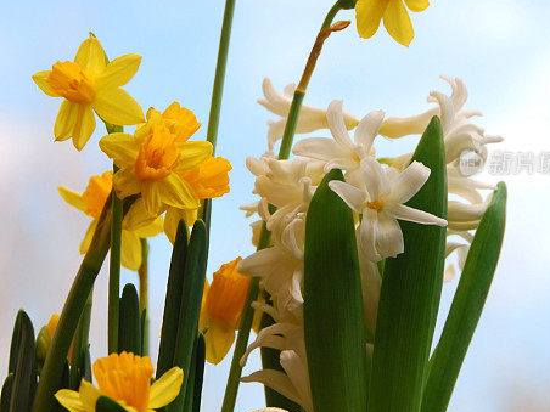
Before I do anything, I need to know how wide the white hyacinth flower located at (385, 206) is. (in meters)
0.034 meters
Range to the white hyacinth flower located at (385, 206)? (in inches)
14.8 inches
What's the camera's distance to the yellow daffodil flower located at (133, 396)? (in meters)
0.338 meters
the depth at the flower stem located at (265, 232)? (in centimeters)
41.0 centimeters
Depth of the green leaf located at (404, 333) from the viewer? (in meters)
0.386 meters
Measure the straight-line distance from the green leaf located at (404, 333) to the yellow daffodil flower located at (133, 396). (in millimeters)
88 millimeters
